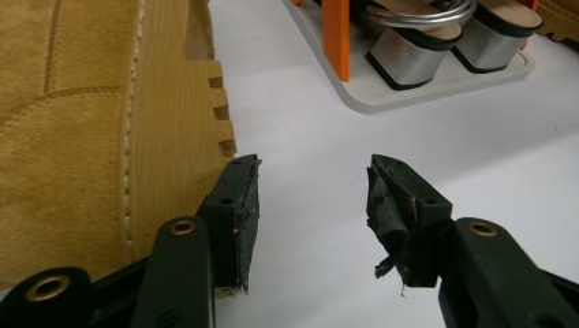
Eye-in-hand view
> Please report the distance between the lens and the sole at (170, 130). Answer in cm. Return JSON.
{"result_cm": 11.8}
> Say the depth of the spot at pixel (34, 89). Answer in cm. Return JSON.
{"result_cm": 11.2}
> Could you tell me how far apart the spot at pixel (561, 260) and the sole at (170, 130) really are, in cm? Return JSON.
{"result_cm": 28.3}
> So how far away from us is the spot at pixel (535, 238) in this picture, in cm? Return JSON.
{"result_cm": 22.5}
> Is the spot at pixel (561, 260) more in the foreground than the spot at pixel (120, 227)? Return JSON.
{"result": false}
